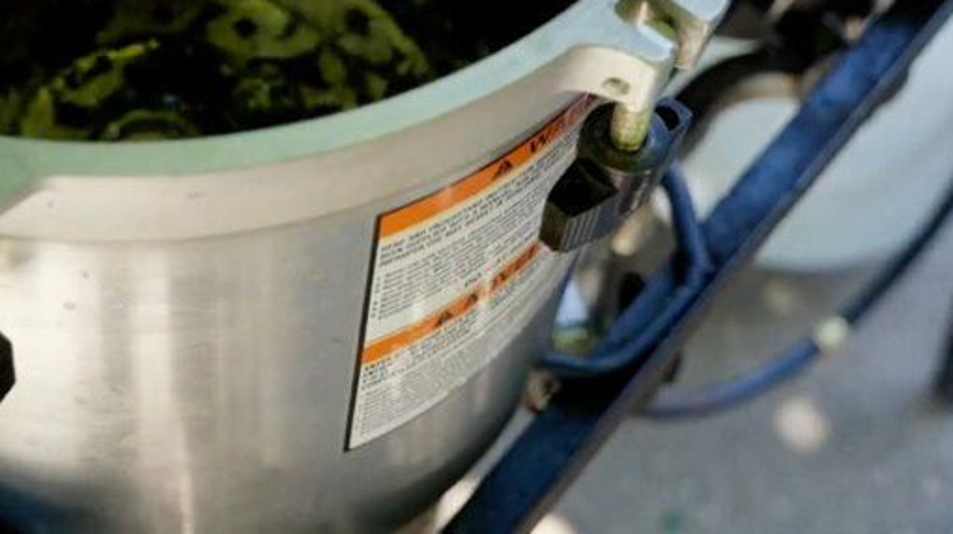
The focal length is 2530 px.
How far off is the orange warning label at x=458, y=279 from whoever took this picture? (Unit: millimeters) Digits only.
800
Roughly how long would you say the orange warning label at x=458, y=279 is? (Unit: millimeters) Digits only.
133
